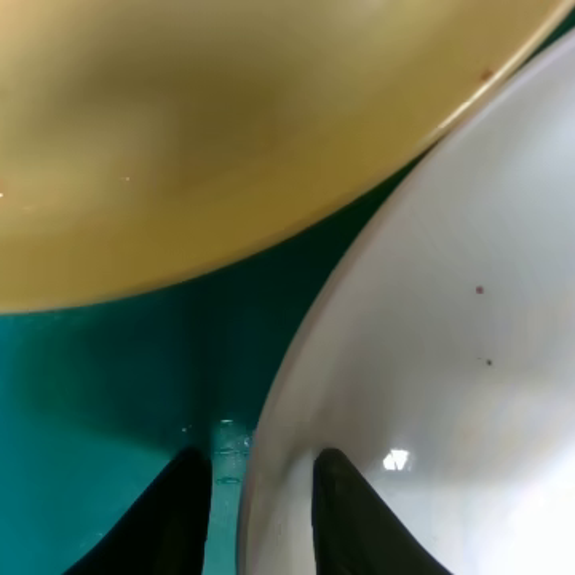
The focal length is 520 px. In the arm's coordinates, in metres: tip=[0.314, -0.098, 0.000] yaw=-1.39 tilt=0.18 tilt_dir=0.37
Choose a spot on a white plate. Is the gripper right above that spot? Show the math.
White plate: pixel (540, 406)
Spot straight below the gripper: (256, 472)
Gap right in the image ≈ 0.054 m
Gap up in the image ≈ 0.011 m
Image right, in the arm's axes = (cos(yaw), sin(yaw)) = (cos(-1.39), sin(-1.39)) = (0.180, -0.984)
Image up, in the arm's axes = (-sin(yaw), cos(yaw)) = (0.984, 0.180)
Move = gap right · image right + gap up · image up = 0.054 · (0.180, -0.984) + 0.011 · (0.984, 0.180) = (0.021, -0.051) m
Goal = tip + move = (0.314, -0.098) + (0.021, -0.051) = (0.335, -0.149) m
Length of the move = √(0.021² + (-0.051)²) = 0.055 m
Lined up (within 0.02 m)? 0.055 ≥ 0.02, so no
